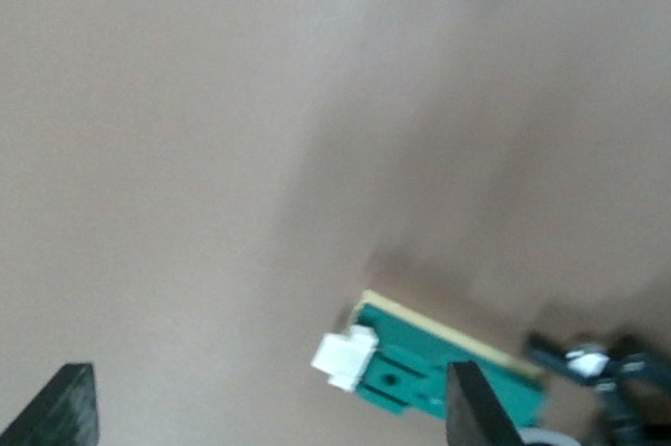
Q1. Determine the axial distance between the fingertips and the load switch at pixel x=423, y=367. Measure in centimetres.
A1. 15.7 cm.

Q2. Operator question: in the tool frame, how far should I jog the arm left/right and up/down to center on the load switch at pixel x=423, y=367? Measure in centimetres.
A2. Right 7.4 cm / down 7.1 cm.

